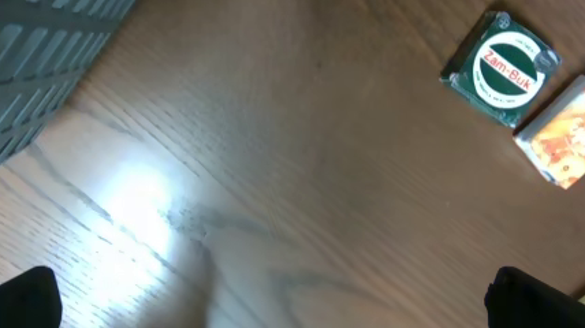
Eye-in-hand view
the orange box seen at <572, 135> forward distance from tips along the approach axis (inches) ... 9.0
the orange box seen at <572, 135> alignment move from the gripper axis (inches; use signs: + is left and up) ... [-8.9, -2.8]
